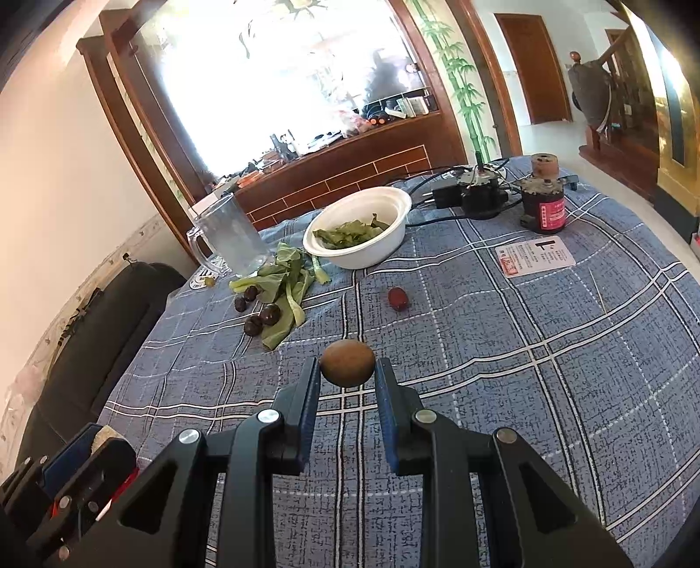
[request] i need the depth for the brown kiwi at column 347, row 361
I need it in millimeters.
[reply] 116 mm
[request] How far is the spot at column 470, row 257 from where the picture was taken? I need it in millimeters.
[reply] 271 mm
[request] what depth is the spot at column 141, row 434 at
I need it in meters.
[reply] 0.261 m
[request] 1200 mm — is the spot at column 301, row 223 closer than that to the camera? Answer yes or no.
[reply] yes
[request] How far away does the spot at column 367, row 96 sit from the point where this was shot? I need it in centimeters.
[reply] 87.6 cm
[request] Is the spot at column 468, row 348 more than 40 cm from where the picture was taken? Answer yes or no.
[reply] no
